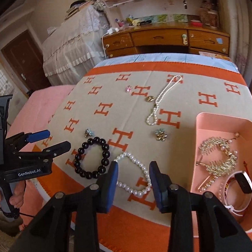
**Question:** What depth does the camera see the pink box seen at (228, 124) at? (in centimetres) A rough figure will do. Return JSON.
**Answer:** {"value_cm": 15}

**Question:** What depth does the camera see the gold hair comb seen at (219, 157) at? (in centimetres) A rough figure will do. Return JSON.
**Answer:** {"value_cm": 15}

**Question:** What depth does the camera see the surface at (53, 65) at? (in centimetres) A rough figure will do. Return JSON.
**Answer:** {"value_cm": 149}

**Question:** What depth does the camera see the surface at (99, 123) at? (in centimetres) A rough figure will do. Return JSON.
**Answer:** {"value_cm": 29}

**Question:** What depth does the camera see the surface at (50, 89) at? (in centimetres) A rough figure will do. Return JSON.
**Answer:** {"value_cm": 106}

**Question:** What depth does the camera see the surface at (144, 56) at? (in centimetres) A rough figure will do. Return JSON.
**Answer:** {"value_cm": 46}

**Question:** I'm trying to figure out if the surface at (131, 127) or the surface at (198, 68) is closer to the camera. Which? Return JSON.
**Answer:** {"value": "surface at (131, 127)"}

**Question:** How much distance lies between the gold hair comb seen at (219, 157) and the surface at (131, 127), point to point? (in centimetres) A rough figure will do. Return JSON.
**Answer:** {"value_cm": 18}

